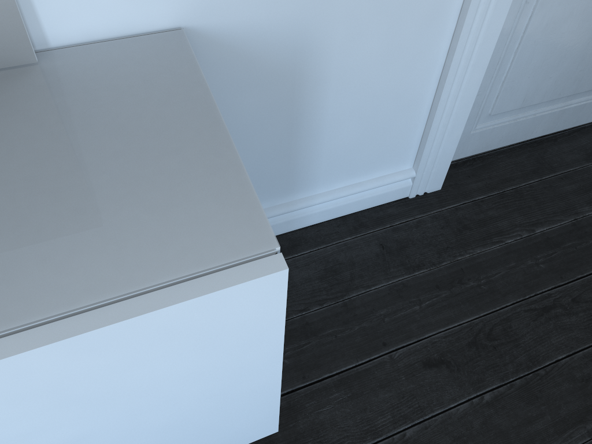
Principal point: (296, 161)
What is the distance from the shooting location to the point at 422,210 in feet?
5.30

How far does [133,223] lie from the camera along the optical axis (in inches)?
382

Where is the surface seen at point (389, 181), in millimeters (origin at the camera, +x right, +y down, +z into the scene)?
(285, 61, 1547)

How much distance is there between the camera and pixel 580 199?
168cm

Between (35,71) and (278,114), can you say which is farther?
(35,71)

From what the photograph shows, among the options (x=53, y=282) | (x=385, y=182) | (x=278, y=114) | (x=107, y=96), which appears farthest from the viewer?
(x=107, y=96)

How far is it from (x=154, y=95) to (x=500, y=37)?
936cm

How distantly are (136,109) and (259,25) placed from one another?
944cm

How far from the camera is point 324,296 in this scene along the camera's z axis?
139cm

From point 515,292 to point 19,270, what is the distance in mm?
8941

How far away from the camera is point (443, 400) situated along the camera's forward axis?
1.21 meters

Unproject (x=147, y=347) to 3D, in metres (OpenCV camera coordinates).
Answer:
(-0.18, 0.22, 0.60)

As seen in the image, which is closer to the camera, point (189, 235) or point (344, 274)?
point (344, 274)

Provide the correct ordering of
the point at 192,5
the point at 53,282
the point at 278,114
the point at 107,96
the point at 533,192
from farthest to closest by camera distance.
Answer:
the point at 107,96 > the point at 53,282 > the point at 533,192 > the point at 278,114 > the point at 192,5

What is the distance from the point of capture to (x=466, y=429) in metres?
1.17

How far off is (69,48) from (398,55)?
9.25 meters

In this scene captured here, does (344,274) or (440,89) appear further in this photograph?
(344,274)

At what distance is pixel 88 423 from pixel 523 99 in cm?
150

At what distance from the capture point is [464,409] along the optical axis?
1200 mm

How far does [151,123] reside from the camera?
1006 centimetres

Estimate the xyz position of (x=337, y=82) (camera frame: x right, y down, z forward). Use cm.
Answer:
(10, -19, 121)

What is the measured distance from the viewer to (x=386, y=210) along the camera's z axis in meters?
1.61

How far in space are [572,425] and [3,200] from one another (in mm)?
9240
